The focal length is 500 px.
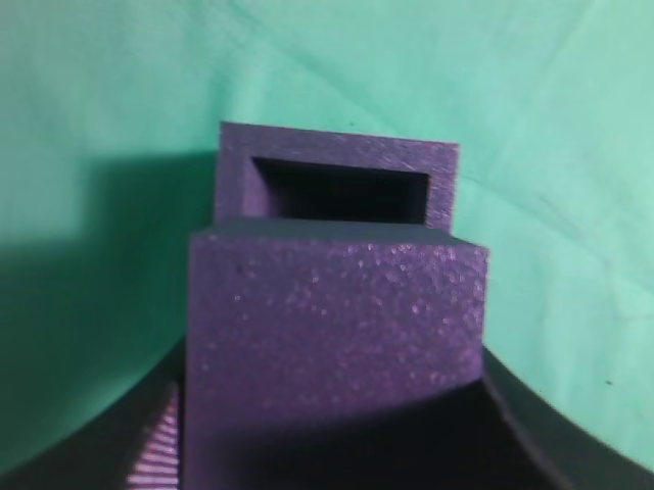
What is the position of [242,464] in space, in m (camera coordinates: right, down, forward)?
(-0.015, 0.042, 0.088)

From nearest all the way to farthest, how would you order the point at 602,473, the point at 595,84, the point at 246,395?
the point at 602,473 < the point at 246,395 < the point at 595,84

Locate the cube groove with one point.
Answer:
(336, 184)

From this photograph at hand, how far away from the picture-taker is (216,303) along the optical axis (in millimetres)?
86

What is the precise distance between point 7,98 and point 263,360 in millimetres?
256

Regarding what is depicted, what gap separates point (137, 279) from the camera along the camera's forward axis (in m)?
0.263

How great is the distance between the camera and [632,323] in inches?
10.12

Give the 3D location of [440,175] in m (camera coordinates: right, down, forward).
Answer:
(0.041, -0.019, 0.184)

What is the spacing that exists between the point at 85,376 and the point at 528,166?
0.821 ft

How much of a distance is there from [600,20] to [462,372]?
0.757 feet

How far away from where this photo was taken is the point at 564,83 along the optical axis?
24.8 cm

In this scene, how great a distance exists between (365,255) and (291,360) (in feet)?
0.073

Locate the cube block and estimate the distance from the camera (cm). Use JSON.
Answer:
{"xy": [336, 347], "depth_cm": 8.8}

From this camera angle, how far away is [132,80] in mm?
263

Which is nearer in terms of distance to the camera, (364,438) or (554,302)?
(364,438)

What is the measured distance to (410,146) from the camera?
0.605 feet

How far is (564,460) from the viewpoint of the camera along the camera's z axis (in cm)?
6.9

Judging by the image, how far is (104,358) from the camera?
26.4 centimetres

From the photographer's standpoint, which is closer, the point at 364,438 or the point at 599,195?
the point at 364,438
